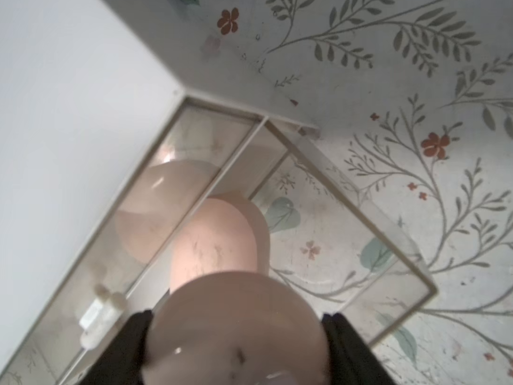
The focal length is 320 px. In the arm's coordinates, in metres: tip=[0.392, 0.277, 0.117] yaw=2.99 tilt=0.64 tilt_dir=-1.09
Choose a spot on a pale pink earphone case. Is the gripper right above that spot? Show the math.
Pale pink earphone case: pixel (235, 357)
Going straight down, the gripper lands at: (242, 330)
Gap right in the picture ≈ 0.007 m (measured parallel to the ground, though from here the point appears left of the landing spot)
Gap up in the picture ≈ 0.005 m (measured parallel to the ground, though from here the point appears below the landing spot)
Picture right, in the arm's axes = (cos(yaw), sin(yaw)) = (cos(2.99), sin(2.99)) = (-0.989, 0.151)
Picture up, in the arm's axes = (-sin(yaw), cos(yaw)) = (-0.151, -0.989)
Move = gap right × picture right + gap up × picture up = 0.007 × (-0.989, 0.151) + 0.005 × (-0.151, -0.989) = (-0.008, -0.004) m
New position = tip + move = (0.392, 0.277) + (-0.008, -0.004) = (0.384, 0.273) m
Distance to move = √((-0.008)² + (-0.004)²) = 0.009 m
Lined up (within 0.02 m)? 0.009 < 0.02, so yes
